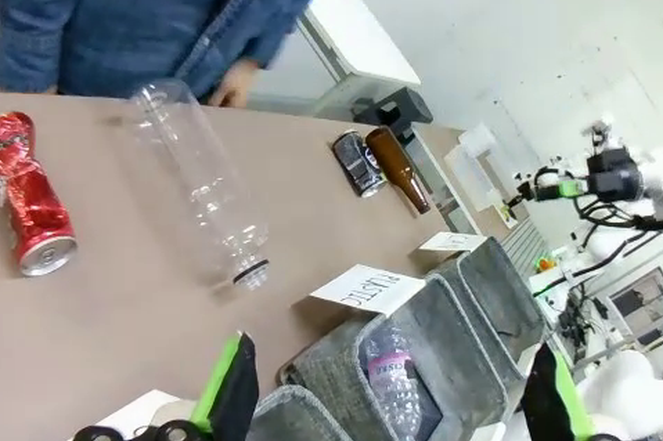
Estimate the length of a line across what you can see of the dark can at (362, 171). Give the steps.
Actual size ≈ 11.6 cm
Opposite edges: (342, 134), (375, 193)
Size in pixels = √((375 − 342)² + (193 − 134)²) = 68 px
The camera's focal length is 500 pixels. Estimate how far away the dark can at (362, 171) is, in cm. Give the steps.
Depth = focal length × actual size / size in pixels = 500 × 11.6 / 68 = 85.3 cm
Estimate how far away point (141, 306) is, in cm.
41.4
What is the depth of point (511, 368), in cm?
72.6
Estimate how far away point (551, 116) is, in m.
3.224
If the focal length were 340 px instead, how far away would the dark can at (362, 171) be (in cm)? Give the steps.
Depth = focal length × actual size / size in pixels = 340 × 11.6 / 68 = 58.0 cm
